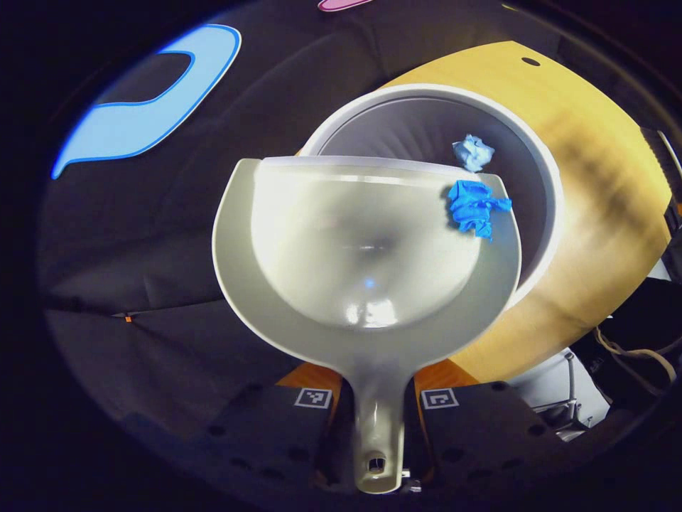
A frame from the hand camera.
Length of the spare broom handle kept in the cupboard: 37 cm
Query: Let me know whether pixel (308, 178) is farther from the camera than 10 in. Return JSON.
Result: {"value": false}
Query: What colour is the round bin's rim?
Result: The rim of the bin is white.
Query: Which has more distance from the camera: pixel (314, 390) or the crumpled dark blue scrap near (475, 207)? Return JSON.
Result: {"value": "crumpled dark blue scrap near (475, 207)"}
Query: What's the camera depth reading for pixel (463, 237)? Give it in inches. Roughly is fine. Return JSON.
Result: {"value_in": 5}
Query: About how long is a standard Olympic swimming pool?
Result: An Olympic swimming pool is 50 metres long.
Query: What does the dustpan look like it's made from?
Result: It seems to be made of smooth, glossy plastic.
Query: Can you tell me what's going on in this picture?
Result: A gripper holds a pale dustpan over a round bin, with one crumpled blue scrap on the pan and a paler one in the bin.
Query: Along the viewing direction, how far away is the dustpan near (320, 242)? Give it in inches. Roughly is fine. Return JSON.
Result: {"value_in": 6}
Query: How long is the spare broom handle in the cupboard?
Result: 37 cm
